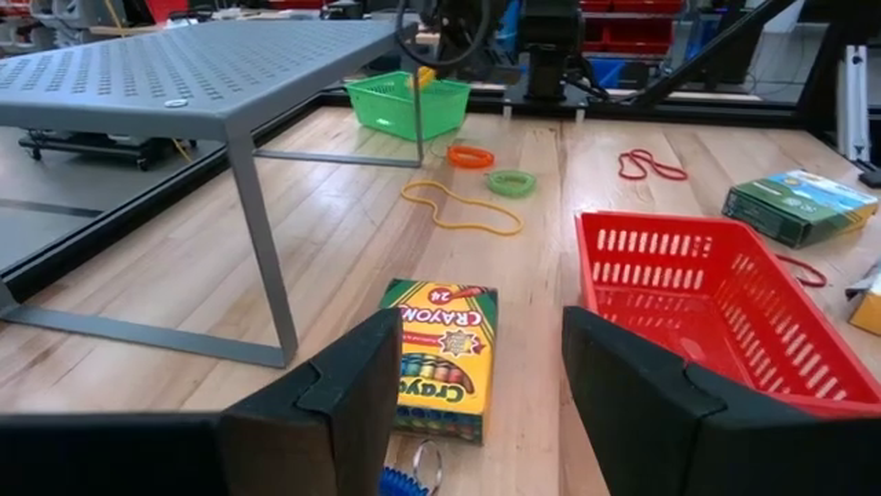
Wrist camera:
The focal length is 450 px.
sideways move to the crayon box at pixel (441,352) (cm): left 1.2
Up or down in image to aim the jaws at the crayon box: down
forward gripper travel left to the crayon box (cm): 11.6
